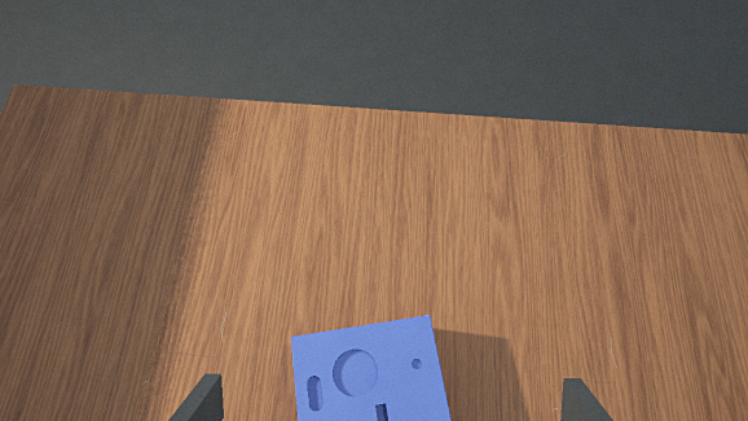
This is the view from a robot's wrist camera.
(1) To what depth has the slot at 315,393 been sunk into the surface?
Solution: about 0.005 m
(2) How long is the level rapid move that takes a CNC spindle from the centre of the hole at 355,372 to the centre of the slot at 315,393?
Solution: about 0.031 m
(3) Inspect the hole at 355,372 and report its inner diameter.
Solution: about 0.032 m
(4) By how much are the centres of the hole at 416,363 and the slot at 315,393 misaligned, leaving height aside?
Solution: about 0.073 m
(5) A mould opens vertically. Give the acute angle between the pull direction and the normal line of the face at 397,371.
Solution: about 0 deg
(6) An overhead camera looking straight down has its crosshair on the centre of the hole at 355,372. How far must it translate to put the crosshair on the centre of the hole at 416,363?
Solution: about 0.043 m
